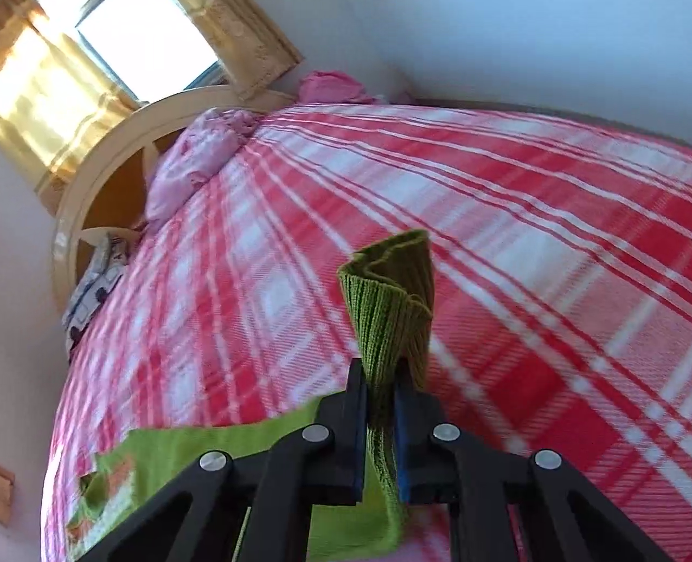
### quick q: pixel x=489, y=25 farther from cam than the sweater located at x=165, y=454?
yes

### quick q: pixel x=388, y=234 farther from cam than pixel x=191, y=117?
no

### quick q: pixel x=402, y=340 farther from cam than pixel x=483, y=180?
no

